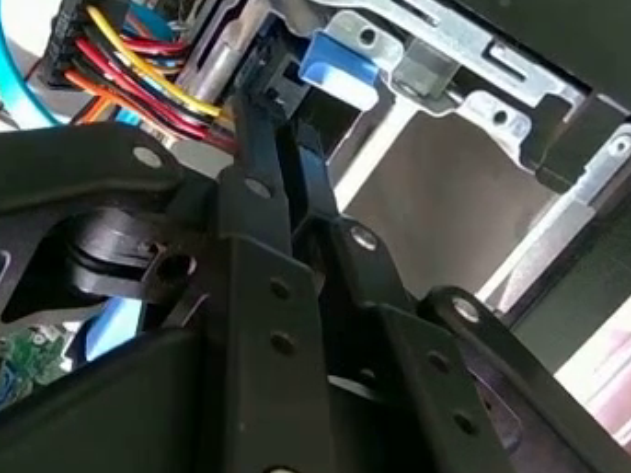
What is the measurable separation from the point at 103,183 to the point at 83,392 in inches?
1.45

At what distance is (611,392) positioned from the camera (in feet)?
1.449

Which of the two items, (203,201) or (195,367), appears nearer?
(195,367)

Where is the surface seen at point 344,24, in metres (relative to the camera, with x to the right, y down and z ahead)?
(0.006, -0.043, 0.148)

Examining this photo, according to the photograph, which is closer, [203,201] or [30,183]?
[30,183]

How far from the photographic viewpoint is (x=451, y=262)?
21.5 cm

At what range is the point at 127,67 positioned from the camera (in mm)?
153

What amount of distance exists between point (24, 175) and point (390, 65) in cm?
8.8

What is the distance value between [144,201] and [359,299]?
0.117ft

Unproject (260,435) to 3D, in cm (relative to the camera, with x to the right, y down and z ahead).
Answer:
(-0.5, 1.9, 7.2)

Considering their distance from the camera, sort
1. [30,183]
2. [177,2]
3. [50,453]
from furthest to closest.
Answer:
[177,2] → [30,183] → [50,453]

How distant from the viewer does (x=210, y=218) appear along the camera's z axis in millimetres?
116

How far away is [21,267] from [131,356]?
0.027 m

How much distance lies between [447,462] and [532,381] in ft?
0.120

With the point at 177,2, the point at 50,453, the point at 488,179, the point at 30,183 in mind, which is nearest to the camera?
the point at 50,453

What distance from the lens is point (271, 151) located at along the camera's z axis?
14.2 centimetres

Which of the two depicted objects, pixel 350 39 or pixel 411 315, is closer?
pixel 411 315

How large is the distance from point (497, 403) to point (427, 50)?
0.080 m

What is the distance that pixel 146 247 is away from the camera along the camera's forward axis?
114mm

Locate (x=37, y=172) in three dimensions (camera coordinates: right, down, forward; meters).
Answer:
(-0.037, -0.009, 0.094)

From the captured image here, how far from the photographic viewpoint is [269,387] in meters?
0.078

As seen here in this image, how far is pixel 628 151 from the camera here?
0.533 ft

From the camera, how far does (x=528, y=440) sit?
0.353ft
